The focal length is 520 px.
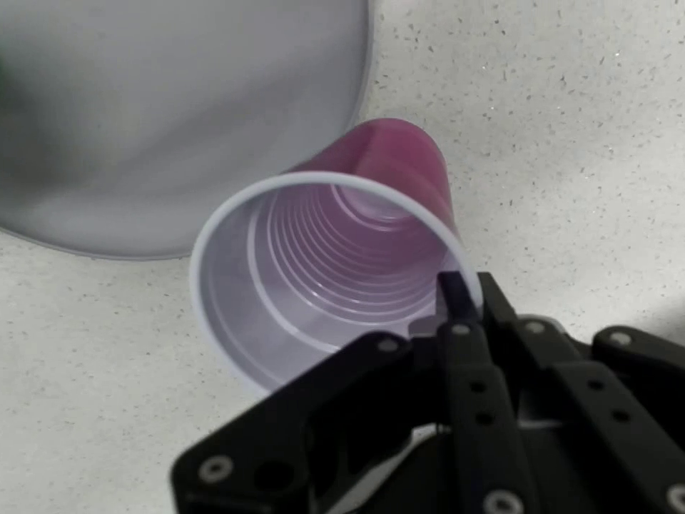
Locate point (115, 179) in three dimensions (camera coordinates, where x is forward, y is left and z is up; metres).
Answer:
(0.306, 0.130, 0.044)

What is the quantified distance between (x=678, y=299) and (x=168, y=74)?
38.8 centimetres

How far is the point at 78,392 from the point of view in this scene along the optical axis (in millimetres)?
404

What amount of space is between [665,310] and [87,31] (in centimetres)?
42.6

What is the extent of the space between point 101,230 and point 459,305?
25.1cm

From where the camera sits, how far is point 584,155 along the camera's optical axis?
316mm

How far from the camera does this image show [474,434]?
81mm

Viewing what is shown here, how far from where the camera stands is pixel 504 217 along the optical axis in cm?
33.9

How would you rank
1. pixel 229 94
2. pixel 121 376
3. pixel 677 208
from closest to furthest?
pixel 229 94
pixel 677 208
pixel 121 376

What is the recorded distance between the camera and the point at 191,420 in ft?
1.407

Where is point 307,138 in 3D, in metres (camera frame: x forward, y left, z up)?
(0.294, 0.020, 0.067)

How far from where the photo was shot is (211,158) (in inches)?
11.86

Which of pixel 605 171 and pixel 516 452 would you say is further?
pixel 605 171

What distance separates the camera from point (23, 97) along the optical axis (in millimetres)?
278

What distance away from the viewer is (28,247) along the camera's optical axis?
1.089 feet

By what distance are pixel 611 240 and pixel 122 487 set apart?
1.481 ft

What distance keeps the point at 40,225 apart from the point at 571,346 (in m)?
0.304

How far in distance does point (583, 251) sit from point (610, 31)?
147mm

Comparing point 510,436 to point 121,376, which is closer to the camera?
point 510,436

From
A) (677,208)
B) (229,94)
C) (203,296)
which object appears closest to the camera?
(203,296)

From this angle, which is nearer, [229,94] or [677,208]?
[229,94]

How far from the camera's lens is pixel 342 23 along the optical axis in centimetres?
26.1

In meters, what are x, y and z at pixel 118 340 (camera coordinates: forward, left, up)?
(0.378, 0.158, -0.059)
